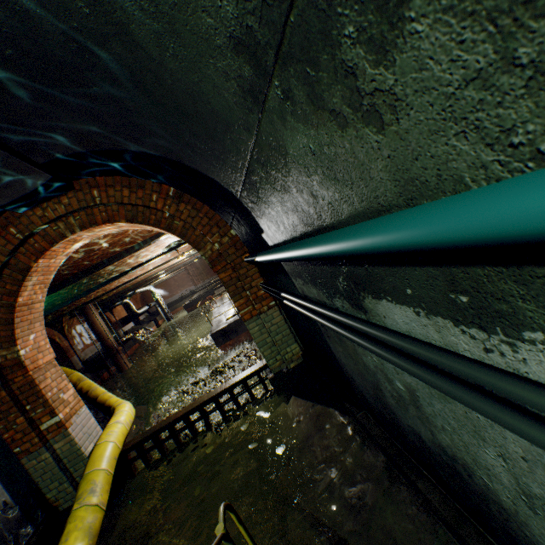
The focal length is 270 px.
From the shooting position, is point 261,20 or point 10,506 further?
point 10,506

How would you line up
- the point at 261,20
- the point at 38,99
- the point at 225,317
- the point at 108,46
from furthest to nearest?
the point at 225,317
the point at 38,99
the point at 108,46
the point at 261,20

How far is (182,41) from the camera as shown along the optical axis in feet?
3.59

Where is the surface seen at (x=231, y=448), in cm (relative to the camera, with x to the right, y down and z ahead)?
(-68, 292, 452)

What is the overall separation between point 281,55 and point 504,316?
36.6 inches

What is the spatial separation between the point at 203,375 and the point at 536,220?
25.9 meters

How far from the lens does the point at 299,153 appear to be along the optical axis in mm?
1095

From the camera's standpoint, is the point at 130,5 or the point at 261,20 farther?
the point at 130,5

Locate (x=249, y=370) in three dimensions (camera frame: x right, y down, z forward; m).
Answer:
(-0.45, 1.85, 5.18)

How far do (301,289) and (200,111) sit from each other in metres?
1.67

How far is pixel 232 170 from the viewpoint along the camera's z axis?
6.70ft

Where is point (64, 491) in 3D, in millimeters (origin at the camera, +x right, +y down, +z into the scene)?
(-3185, 3354, 4168)

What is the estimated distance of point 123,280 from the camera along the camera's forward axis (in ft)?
58.3

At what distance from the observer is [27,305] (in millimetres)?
4328

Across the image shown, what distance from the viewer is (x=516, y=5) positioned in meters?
0.36

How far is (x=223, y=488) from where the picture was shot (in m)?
3.80

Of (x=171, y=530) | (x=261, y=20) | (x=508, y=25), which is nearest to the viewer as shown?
(x=508, y=25)

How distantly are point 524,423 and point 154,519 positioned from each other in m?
4.57

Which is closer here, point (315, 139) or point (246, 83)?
point (315, 139)

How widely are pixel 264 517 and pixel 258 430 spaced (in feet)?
4.29

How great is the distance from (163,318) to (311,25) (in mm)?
45289

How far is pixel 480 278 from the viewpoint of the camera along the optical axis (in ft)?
2.21

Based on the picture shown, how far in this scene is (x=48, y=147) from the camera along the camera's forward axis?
303 cm
